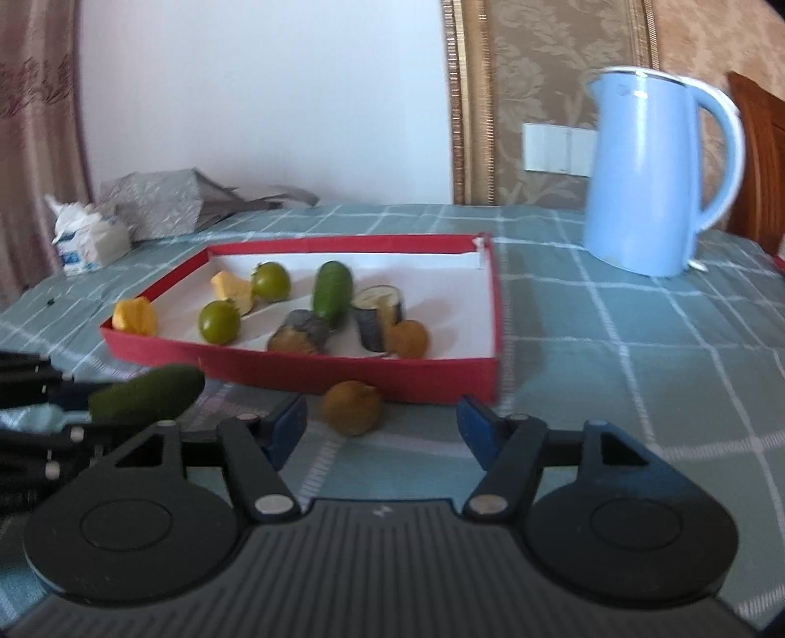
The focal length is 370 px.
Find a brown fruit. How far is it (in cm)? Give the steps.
Pixel: (350, 404)
Edges: (324, 398), (378, 418)
Span in pixels = sqrt((378 - 324)**2 + (418 - 398)**2) = 58 px
Real span ~ 3.0 cm
Depth = focal length * real span / span in pixels = 370 * 3.0 / 58 = 19.1 cm
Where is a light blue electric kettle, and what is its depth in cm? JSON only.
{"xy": [647, 218], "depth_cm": 31.1}
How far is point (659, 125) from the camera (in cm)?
26.5
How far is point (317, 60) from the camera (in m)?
0.660
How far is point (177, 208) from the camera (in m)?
0.563
